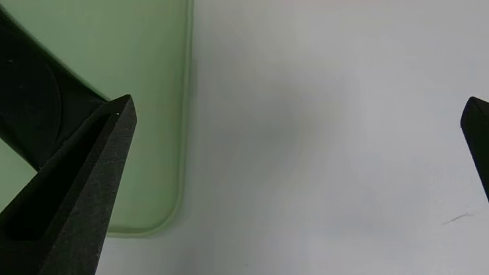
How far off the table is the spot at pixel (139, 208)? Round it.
0 centimetres
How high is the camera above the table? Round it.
32 centimetres
